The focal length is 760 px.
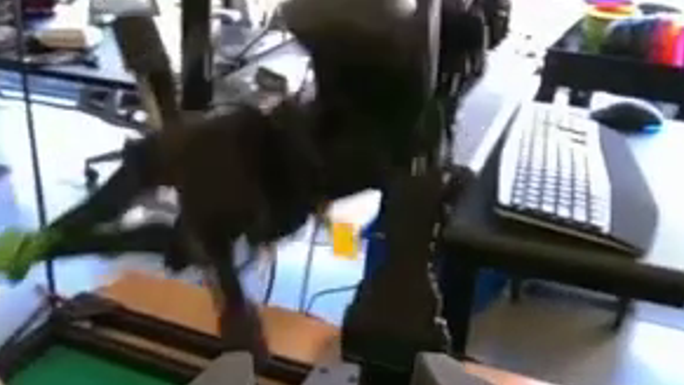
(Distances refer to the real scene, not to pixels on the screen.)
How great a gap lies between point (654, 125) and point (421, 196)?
94.4 centimetres

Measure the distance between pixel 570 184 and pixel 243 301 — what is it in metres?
0.765

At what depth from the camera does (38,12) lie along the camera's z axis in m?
2.833

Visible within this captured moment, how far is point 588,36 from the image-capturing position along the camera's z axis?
2.523m

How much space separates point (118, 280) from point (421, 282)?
1.537 ft

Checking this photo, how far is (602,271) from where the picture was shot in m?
0.957

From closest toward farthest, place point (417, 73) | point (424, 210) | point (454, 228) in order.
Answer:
point (417, 73), point (424, 210), point (454, 228)

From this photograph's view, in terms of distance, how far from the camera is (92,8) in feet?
10.147

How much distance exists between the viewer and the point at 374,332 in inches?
24.68

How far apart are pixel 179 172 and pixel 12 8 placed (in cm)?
246.3

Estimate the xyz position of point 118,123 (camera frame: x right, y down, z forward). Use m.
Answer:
(-1.069, -0.328, 3.593)

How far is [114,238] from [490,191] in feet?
2.498

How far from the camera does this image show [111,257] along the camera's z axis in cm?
37.5

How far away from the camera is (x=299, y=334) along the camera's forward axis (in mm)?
862

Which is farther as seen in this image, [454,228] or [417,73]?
[454,228]

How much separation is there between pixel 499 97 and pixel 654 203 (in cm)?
30.1

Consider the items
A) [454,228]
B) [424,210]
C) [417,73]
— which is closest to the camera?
[417,73]

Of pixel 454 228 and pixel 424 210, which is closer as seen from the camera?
pixel 424 210

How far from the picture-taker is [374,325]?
2.056 feet

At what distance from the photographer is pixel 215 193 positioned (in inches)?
14.25

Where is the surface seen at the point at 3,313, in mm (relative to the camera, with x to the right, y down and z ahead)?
(-1182, 421, 2532)

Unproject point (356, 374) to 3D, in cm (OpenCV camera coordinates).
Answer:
(1.4, 19.1, 78.7)
